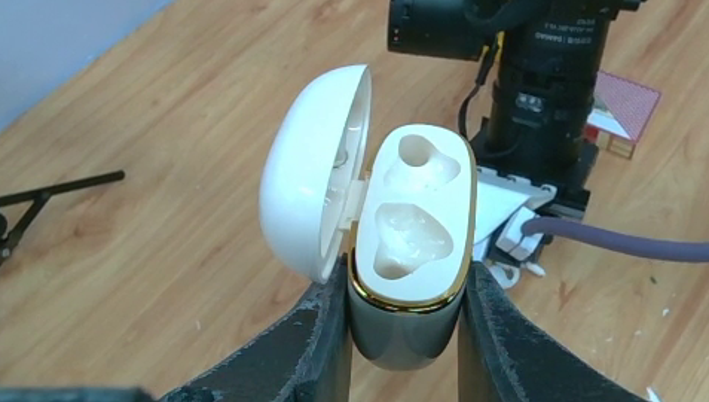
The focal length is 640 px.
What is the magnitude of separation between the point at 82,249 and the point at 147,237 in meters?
0.05

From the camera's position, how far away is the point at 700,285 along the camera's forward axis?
444 mm

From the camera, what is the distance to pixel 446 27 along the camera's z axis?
0.33 meters

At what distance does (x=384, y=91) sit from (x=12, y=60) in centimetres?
33.2

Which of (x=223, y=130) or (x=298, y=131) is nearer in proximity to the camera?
(x=298, y=131)

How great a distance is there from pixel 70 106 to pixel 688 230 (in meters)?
0.56

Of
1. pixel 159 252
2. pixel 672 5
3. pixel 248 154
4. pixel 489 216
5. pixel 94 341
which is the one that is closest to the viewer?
pixel 489 216

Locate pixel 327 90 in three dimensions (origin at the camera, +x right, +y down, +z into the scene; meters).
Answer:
(-0.005, -0.021, 0.122)

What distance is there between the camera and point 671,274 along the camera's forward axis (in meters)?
0.45

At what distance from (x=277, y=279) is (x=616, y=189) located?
0.904 feet

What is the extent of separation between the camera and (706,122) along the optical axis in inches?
20.57

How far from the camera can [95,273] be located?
518 millimetres

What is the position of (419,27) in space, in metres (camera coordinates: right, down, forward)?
(0.035, -0.091, 0.336)

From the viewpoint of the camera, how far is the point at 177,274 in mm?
509

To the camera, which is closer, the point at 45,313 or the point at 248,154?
the point at 45,313

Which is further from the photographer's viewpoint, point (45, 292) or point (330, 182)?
point (45, 292)

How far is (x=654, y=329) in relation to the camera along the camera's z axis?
1.415 feet

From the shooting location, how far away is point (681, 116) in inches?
20.87

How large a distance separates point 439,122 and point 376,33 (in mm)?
133

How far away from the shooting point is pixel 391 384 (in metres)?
0.08

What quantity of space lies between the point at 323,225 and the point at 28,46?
1.943ft

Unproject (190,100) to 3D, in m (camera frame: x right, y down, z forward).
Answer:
(-0.150, -0.093, 0.612)

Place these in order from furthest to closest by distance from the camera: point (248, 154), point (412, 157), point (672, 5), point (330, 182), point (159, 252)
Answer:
point (672, 5) > point (248, 154) > point (159, 252) > point (412, 157) > point (330, 182)
